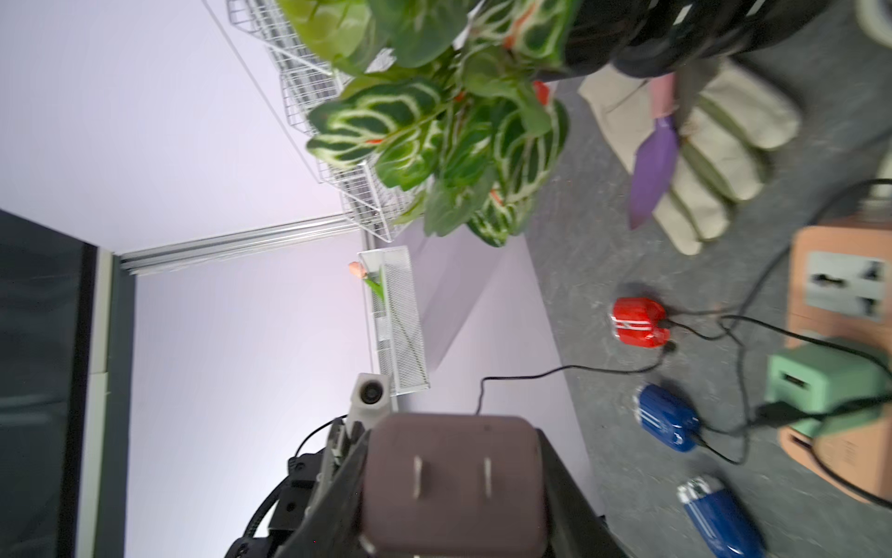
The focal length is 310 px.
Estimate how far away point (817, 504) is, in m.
0.243
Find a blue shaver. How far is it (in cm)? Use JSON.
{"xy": [729, 533], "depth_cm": 29.6}
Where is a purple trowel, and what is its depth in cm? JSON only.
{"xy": [658, 152], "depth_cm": 31.3}
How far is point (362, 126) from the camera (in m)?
0.125
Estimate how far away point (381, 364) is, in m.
0.701
